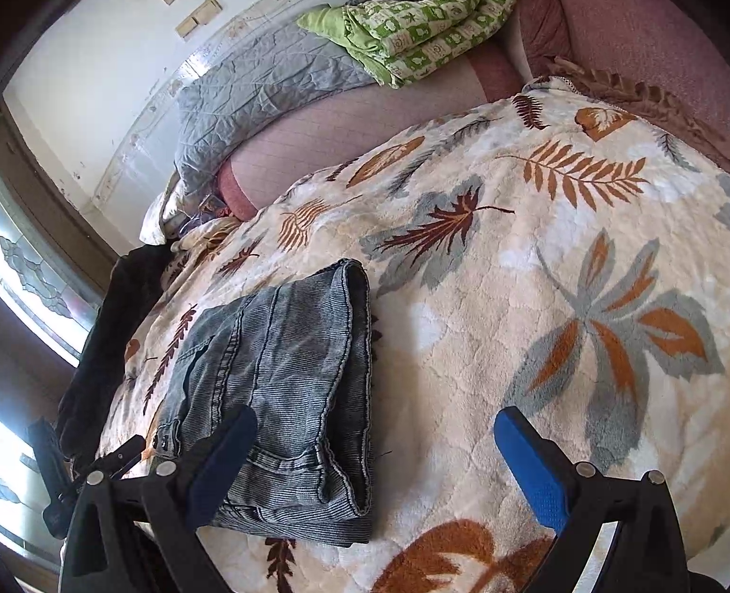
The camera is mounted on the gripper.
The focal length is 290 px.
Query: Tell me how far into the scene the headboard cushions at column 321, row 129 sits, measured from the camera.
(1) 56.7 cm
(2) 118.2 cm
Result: (1) 56.7 cm
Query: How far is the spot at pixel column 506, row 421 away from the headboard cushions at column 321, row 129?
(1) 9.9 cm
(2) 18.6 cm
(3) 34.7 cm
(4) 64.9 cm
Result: (4) 64.9 cm
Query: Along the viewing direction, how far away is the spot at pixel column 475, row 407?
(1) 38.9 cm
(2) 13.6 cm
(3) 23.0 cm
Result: (2) 13.6 cm
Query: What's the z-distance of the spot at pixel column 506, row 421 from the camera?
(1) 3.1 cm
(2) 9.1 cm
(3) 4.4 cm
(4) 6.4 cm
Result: (2) 9.1 cm
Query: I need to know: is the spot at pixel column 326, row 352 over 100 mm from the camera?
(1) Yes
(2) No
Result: (1) Yes
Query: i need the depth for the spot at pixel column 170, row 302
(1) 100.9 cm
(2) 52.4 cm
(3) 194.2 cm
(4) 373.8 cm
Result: (2) 52.4 cm
